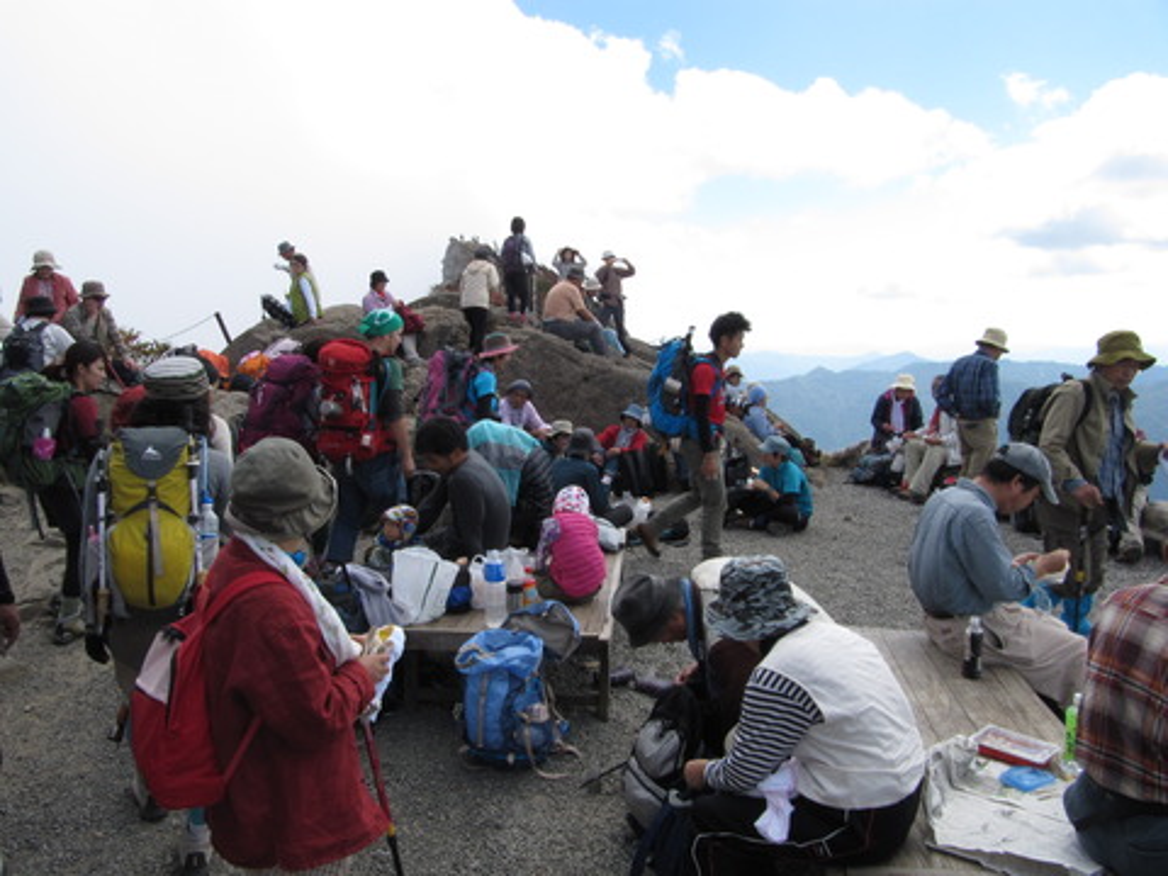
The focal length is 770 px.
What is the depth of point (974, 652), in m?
4.055
